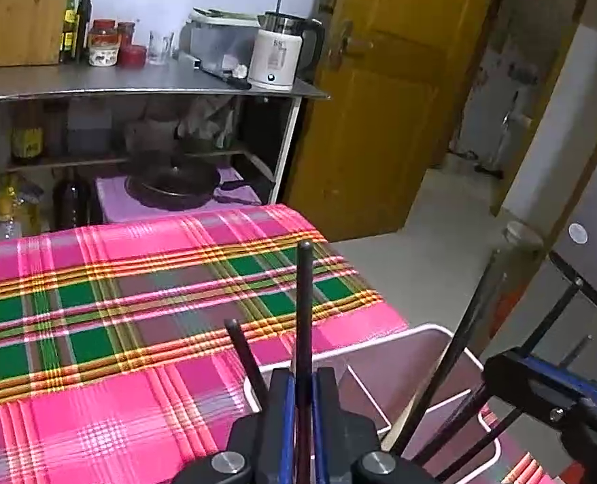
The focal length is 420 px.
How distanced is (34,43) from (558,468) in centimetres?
216.4

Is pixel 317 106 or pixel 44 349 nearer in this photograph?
pixel 44 349

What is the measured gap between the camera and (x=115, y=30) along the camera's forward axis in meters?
1.198

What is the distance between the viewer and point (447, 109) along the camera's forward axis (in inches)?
74.10

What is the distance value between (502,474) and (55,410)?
0.405 metres

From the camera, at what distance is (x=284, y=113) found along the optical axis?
54.07 inches

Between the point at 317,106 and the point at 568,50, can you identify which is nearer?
the point at 317,106

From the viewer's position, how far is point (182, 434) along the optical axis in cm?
29.8

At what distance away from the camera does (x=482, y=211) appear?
2.908 metres

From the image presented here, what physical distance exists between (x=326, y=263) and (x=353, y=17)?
1127 millimetres

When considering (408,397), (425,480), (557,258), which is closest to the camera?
(425,480)

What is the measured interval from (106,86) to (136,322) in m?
0.841

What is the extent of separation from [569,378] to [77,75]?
1287 mm

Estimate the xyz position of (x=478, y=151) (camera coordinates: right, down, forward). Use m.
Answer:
(1.702, -0.884, 3.669)

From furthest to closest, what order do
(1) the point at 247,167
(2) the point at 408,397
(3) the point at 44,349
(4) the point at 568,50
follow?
(4) the point at 568,50, (1) the point at 247,167, (3) the point at 44,349, (2) the point at 408,397

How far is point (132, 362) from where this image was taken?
0.342 m

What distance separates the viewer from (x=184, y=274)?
467 mm

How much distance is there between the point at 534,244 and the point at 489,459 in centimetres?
265.0

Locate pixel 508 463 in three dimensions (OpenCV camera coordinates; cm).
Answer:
(20.5, 21.3, 32.9)

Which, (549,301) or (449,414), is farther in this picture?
(549,301)

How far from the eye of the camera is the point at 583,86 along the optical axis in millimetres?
2170

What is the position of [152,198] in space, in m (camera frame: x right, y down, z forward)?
(-0.460, -0.142, 1.265)

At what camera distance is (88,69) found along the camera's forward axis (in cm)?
110.1
